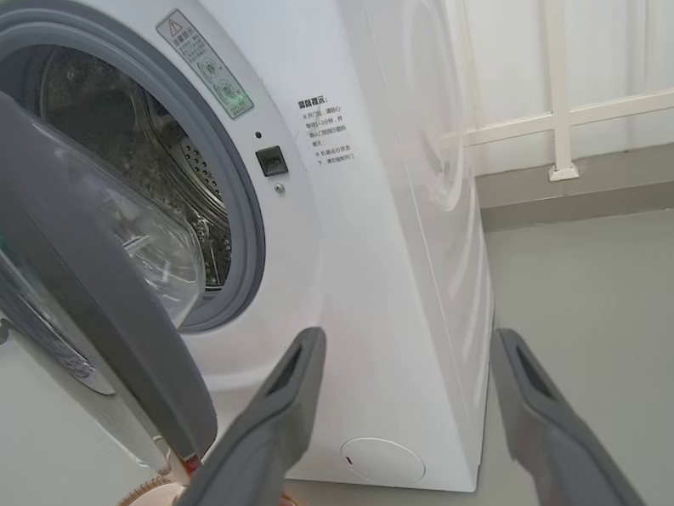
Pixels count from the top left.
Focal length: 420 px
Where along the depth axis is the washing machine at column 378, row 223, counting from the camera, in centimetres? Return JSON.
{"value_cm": 33.5}

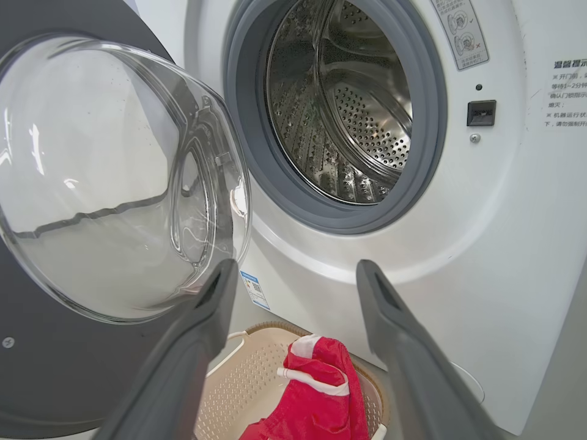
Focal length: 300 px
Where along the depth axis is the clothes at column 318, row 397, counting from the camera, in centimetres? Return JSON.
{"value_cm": 42.1}

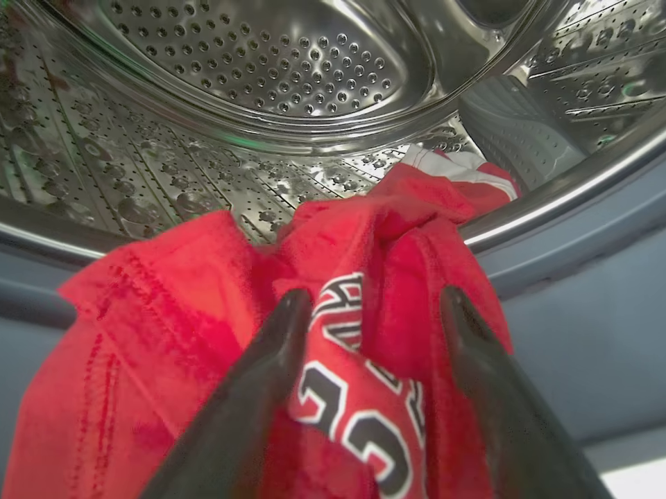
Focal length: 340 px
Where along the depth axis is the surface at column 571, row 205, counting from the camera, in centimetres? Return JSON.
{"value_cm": 12.2}

